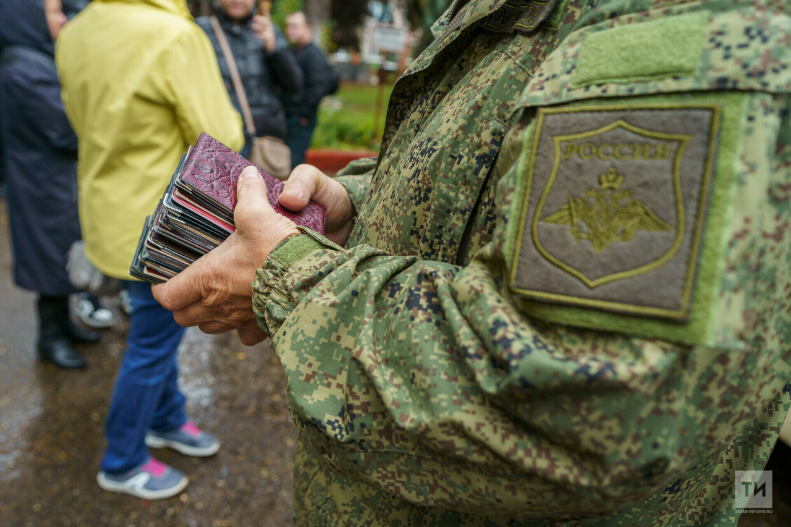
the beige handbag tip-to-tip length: 2.1 feet.
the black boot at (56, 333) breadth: 0.3 feet.
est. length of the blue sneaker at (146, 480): 0.8 feet.
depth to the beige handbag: 7.8 feet.
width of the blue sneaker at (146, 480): 0.3 feet.
